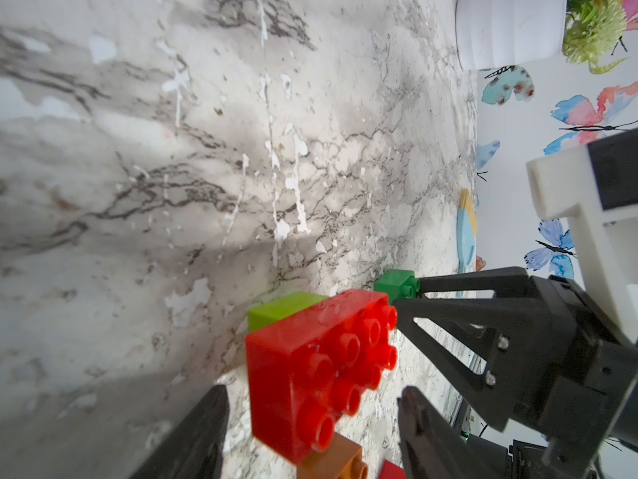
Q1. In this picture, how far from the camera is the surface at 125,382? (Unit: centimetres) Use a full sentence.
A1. The surface at 125,382 lies at roughly 7.1 cm from the camera.

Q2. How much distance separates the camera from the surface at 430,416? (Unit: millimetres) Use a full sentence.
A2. The surface at 430,416 is at a depth of 74 mm.

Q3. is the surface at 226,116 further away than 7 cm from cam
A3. yes

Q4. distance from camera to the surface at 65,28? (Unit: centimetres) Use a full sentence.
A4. The surface at 65,28 has a depth from the camera of 6.2 cm.

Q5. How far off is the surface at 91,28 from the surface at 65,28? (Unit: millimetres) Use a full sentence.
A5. Measured point to point, the surface at 65,28 and the surface at 91,28 are 6 mm apart.

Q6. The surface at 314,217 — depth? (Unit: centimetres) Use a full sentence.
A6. In this image, the depth of the surface at 314,217 is roughly 13.7 cm.

